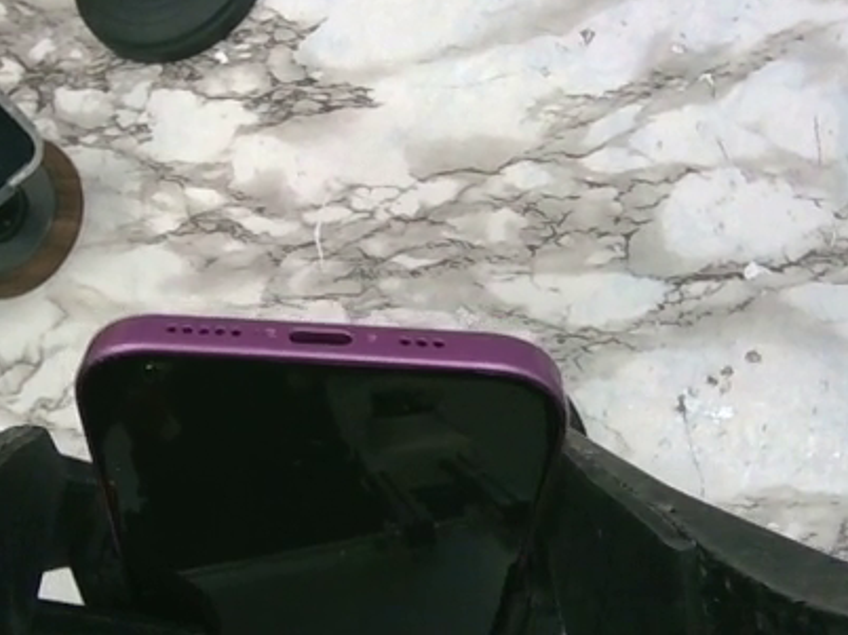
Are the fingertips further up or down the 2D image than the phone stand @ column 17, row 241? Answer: The fingertips are further down in the 2D image.
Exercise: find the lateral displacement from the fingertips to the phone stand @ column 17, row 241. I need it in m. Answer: The sideways correction needed to align the end effector with the phone stand @ column 17, row 241 is 0.155m left.
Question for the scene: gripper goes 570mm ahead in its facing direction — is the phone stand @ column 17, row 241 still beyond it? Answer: No
